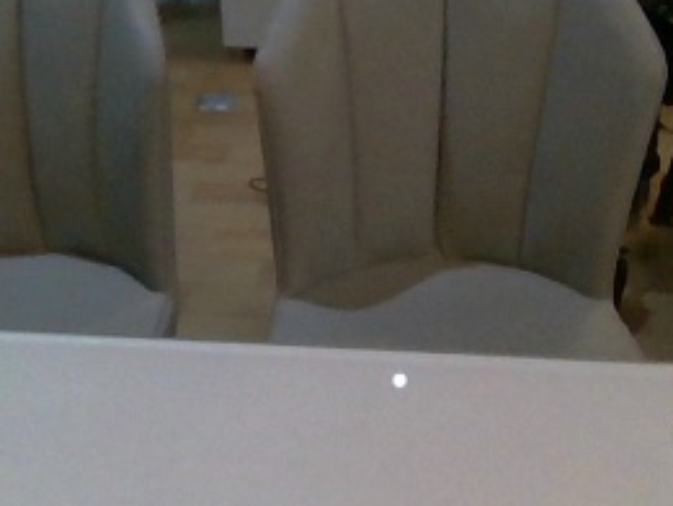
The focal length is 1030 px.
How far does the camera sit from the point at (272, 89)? Approx. 113.7 cm.
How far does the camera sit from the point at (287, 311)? Approx. 125.6 cm.
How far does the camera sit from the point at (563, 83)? Approx. 116.6 cm.
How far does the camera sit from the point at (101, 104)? Approx. 119.0 cm.
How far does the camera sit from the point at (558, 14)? Approx. 115.3 cm.
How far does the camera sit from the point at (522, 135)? Approx. 120.9 cm.
